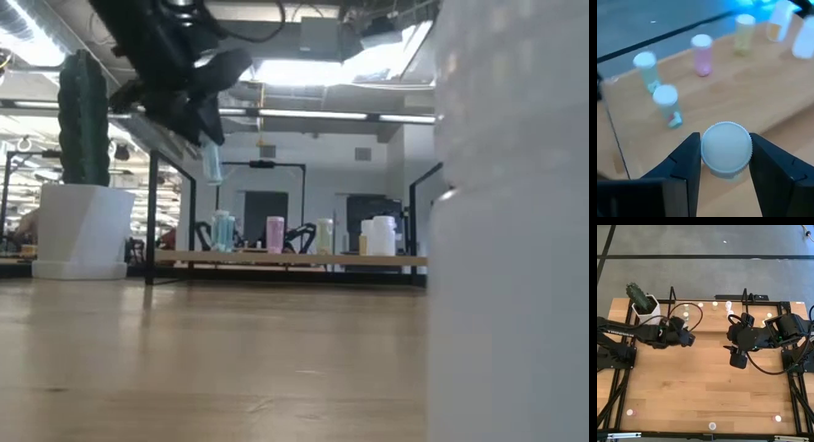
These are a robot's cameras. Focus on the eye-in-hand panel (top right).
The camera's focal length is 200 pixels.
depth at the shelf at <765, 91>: 294 millimetres
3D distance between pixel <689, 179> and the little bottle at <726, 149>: 33 millimetres
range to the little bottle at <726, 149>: 96 millimetres
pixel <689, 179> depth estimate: 68 millimetres
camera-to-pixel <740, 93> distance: 293 millimetres
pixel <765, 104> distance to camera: 281 millimetres
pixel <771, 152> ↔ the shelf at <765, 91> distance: 229 millimetres
